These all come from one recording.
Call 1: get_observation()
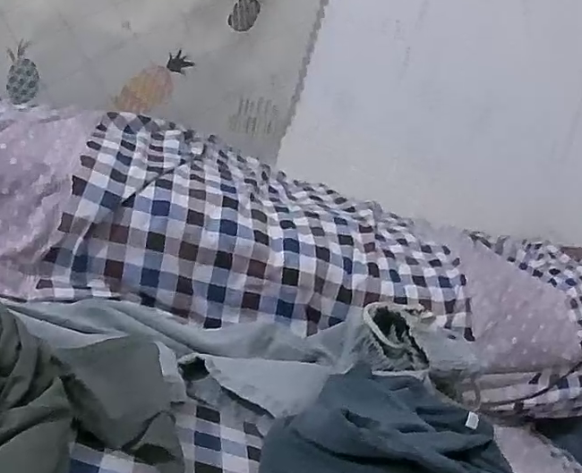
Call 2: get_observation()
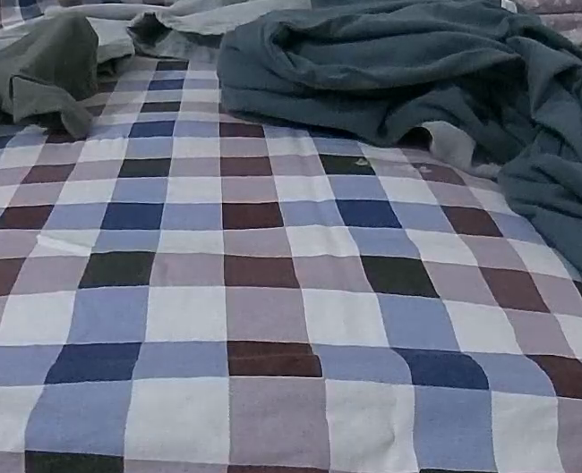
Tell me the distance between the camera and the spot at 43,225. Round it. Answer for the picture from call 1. Its depth is about 65cm.
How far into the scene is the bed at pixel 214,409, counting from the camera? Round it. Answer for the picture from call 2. Looks like 13cm.
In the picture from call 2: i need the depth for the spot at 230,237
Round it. Maybe 21cm.
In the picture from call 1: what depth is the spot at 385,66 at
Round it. The spot at 385,66 sits about 125cm away.
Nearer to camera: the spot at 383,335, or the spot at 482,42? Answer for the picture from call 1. That's the spot at 383,335.
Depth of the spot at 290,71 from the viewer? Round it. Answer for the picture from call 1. Somewhere near 122cm.
